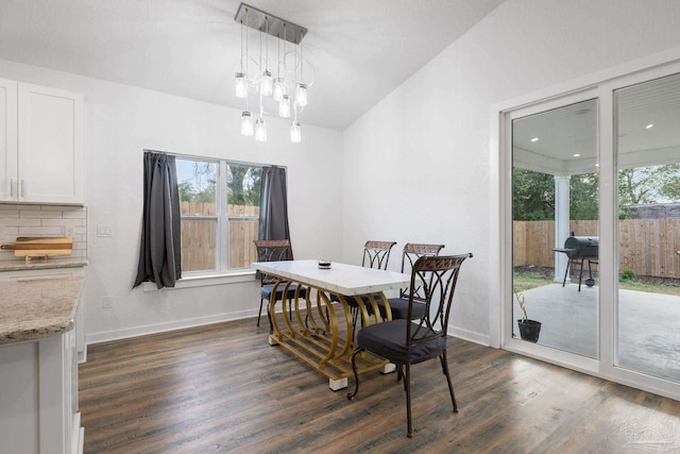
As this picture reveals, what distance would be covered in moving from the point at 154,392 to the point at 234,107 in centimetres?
318

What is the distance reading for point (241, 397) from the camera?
2.33 metres

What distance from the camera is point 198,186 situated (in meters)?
4.10

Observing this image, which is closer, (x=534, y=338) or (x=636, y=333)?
(x=636, y=333)

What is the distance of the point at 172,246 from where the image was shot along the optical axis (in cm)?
368

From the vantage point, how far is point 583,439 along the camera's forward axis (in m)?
1.87

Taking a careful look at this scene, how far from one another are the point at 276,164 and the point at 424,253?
2.32m

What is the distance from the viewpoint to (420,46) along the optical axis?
352 centimetres

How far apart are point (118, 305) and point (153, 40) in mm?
2586

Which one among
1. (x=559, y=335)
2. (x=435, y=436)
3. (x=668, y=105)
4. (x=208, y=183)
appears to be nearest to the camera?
(x=435, y=436)

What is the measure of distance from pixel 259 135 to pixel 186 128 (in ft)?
5.31

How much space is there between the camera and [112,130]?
11.3ft

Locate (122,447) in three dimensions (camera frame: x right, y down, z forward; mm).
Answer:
(-1167, 1181, 1816)

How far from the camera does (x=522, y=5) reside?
2.98 meters

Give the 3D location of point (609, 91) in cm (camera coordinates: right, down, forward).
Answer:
(202, -101, 254)

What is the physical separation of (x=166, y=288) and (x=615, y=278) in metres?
4.20

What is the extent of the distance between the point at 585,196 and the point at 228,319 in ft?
12.8

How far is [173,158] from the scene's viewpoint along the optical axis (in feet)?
12.5

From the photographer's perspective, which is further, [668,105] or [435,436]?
[668,105]

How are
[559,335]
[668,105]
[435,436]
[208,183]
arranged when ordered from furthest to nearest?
[208,183] → [559,335] → [668,105] → [435,436]

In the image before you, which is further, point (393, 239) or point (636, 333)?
point (393, 239)

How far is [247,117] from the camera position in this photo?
8.74 feet

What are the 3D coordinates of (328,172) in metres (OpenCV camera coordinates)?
(-0.17, -0.81, 5.08)
